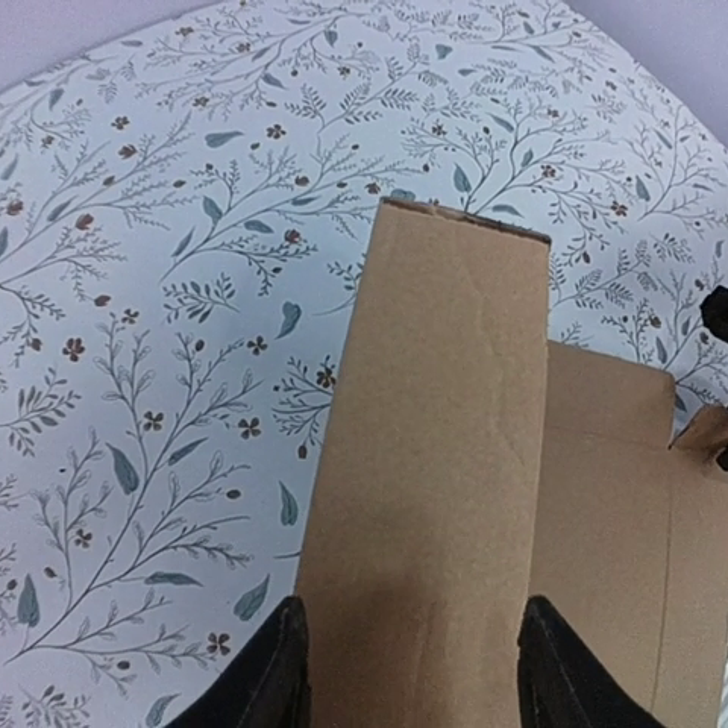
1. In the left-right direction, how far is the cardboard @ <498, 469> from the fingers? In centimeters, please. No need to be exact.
Right 2 cm
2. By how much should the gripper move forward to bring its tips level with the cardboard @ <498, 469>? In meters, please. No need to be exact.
0.05 m
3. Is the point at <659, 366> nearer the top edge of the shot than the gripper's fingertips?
Yes
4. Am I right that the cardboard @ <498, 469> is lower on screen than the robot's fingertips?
No
